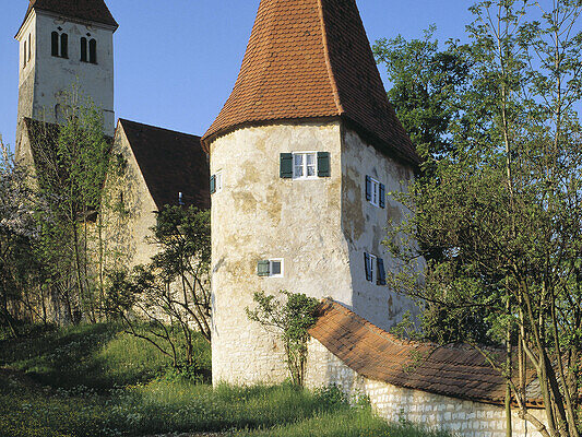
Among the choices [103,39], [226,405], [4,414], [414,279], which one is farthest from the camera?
[103,39]

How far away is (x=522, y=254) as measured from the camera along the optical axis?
10.1m

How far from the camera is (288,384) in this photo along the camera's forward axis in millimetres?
19492

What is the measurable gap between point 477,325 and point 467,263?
230 cm

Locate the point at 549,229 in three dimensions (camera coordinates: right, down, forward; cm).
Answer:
(294, 13, 993)

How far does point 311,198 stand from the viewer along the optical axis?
67.5 feet

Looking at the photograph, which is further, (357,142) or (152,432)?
(357,142)

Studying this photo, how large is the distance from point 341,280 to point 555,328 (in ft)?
34.7

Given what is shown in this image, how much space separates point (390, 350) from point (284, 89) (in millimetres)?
7982

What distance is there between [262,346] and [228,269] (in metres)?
2.03

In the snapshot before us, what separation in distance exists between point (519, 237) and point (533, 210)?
355 millimetres

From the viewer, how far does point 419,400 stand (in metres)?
13.8

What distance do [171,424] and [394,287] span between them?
5.82 metres

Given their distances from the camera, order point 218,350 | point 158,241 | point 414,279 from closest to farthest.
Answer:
1. point 414,279
2. point 218,350
3. point 158,241

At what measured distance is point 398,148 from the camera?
75.9 ft

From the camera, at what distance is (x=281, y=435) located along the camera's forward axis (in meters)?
13.8

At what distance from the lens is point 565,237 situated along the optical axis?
9.94 m

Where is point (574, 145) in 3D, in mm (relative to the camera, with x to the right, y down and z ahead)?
(3335, -853, 10225)

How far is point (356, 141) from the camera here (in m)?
21.3

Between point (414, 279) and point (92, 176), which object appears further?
point (92, 176)

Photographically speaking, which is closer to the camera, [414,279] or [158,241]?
[414,279]

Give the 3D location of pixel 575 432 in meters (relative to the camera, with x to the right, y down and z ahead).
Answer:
(3.15, 2.36, 9.67)

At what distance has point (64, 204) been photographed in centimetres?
3597
